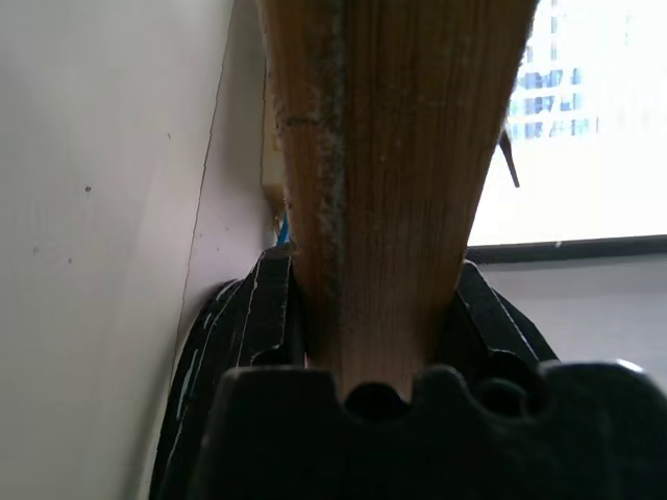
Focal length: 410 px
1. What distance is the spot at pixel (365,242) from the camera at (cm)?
6.3 centimeters
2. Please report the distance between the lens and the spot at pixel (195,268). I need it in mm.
273 millimeters
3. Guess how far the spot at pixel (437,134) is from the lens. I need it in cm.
6.0 centimeters
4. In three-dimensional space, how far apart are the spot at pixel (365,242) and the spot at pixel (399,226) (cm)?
0.6 centimeters
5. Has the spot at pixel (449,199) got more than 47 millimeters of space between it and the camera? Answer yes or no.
yes
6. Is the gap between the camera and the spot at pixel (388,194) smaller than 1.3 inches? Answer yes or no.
no
